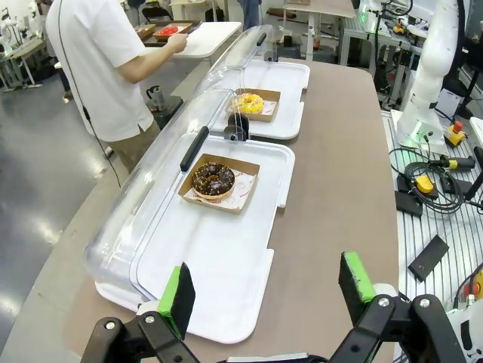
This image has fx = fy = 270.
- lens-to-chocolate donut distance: 582 millimeters
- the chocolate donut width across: 89 millimeters
